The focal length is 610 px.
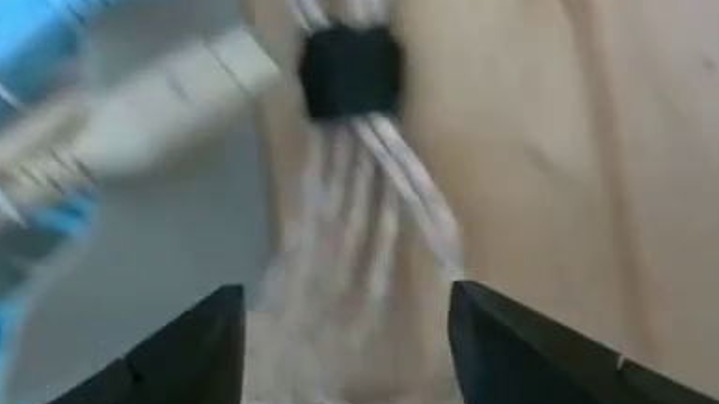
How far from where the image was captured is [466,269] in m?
0.14

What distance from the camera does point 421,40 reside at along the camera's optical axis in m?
0.14

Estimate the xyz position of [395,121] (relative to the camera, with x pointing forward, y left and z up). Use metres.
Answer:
(0.144, -0.008, 0.019)

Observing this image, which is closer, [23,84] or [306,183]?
[23,84]

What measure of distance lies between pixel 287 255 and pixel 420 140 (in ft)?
0.15

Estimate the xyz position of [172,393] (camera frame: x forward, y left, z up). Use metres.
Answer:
(0.063, 0.020, -0.021)

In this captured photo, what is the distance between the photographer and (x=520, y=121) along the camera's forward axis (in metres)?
0.13

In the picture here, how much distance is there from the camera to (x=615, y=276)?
0.12m

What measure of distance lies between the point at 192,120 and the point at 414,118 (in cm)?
5.3

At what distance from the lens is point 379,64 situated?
0.464 feet

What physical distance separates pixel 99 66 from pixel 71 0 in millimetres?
13

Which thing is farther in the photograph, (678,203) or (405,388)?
(405,388)

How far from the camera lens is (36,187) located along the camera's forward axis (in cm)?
10.8

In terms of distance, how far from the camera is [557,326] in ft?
0.29

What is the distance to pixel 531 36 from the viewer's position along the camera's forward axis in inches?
5.03

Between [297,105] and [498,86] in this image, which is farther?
[297,105]

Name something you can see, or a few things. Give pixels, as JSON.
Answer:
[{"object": "black band", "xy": [349, 69]}]

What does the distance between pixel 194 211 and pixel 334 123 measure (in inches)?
1.57
